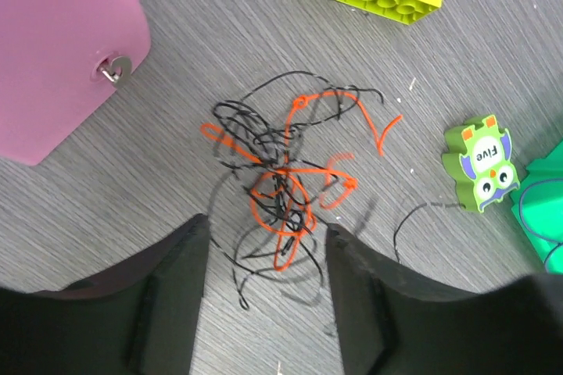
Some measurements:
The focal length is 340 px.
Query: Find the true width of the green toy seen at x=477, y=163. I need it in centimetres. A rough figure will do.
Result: approximately 5 centimetres
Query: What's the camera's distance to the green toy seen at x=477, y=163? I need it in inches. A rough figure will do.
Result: approximately 10 inches
